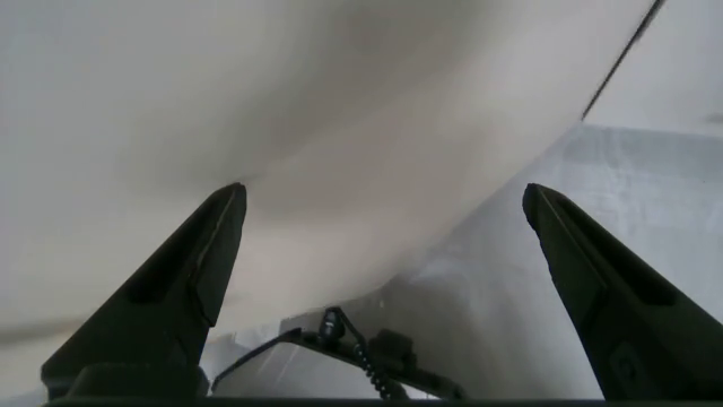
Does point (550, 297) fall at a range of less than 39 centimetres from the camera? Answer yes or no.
no
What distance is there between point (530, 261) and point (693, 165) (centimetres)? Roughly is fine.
29
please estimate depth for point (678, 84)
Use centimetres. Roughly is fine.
40
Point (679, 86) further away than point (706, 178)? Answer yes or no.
no
